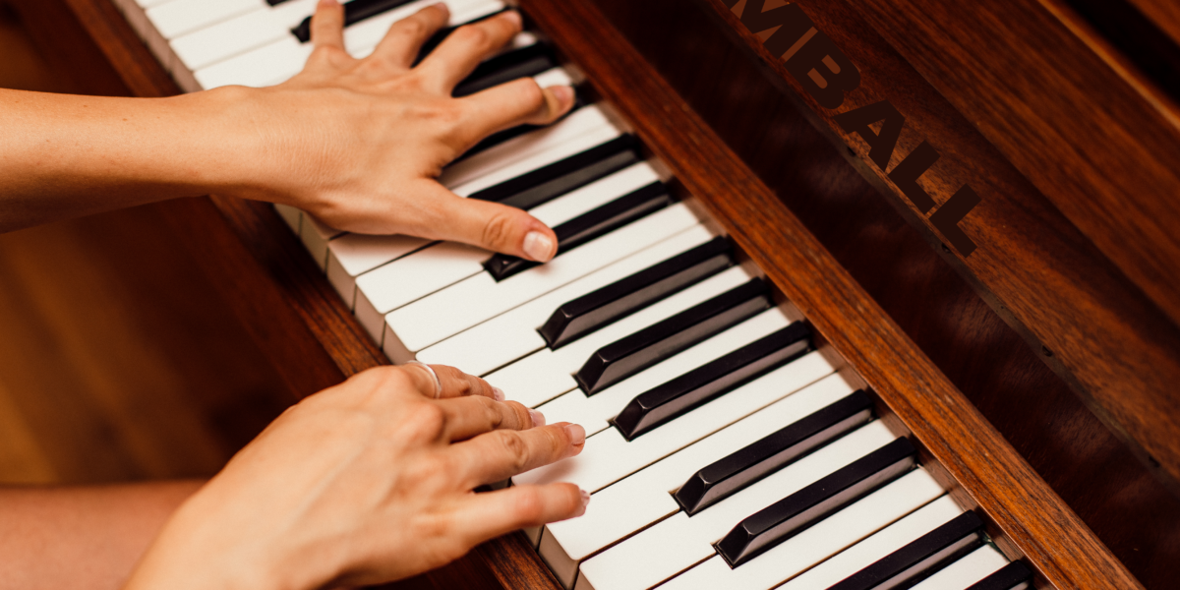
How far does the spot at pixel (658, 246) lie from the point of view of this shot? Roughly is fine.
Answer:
roughly 0.57 meters
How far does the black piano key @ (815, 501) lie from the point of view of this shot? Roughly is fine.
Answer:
roughly 0.51 meters
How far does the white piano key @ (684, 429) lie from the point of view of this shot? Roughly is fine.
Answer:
roughly 0.52 meters
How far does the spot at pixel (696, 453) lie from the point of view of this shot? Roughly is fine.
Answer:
roughly 0.52 meters
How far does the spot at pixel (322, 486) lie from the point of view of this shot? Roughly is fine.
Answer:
roughly 0.44 meters
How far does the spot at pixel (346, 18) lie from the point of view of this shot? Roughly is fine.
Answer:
roughly 0.61 meters
